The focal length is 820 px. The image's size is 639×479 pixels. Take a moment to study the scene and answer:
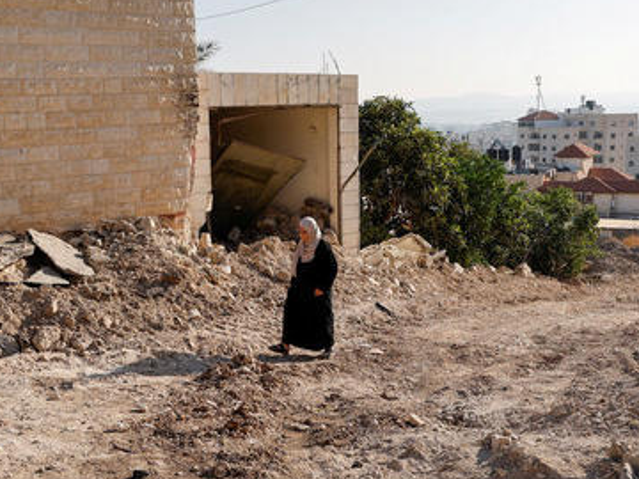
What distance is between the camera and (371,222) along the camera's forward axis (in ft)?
50.7

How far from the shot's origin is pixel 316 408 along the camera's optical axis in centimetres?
607

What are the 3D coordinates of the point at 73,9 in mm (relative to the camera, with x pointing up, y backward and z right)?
(2472, -8794, -2644)

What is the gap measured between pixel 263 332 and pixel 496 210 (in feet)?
32.2

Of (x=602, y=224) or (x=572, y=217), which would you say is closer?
(x=572, y=217)

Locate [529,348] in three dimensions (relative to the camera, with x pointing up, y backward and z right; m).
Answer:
(-1.03, -7.93, 1.97)

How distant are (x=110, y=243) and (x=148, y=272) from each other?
702 millimetres

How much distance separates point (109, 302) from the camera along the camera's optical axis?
7652 millimetres

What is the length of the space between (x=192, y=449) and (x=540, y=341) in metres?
4.39

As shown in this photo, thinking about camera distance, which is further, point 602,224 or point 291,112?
point 602,224

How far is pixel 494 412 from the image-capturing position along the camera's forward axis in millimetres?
5713

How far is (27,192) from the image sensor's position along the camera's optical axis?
8.52 m

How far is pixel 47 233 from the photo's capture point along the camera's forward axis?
8603 millimetres

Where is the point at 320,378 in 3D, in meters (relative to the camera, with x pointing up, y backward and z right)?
(-1.17, -6.87, 0.01)

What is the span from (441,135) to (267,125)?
12.9 ft

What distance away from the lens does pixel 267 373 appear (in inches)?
265

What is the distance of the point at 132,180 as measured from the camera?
9.44m

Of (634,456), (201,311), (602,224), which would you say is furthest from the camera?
(602,224)

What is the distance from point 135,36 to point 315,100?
3.23 metres

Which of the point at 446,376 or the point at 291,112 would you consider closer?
the point at 446,376

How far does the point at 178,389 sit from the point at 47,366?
1.15 meters

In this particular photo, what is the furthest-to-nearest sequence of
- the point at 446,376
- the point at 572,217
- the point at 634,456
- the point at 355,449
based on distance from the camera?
1. the point at 572,217
2. the point at 446,376
3. the point at 355,449
4. the point at 634,456

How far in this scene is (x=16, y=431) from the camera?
16.6 ft
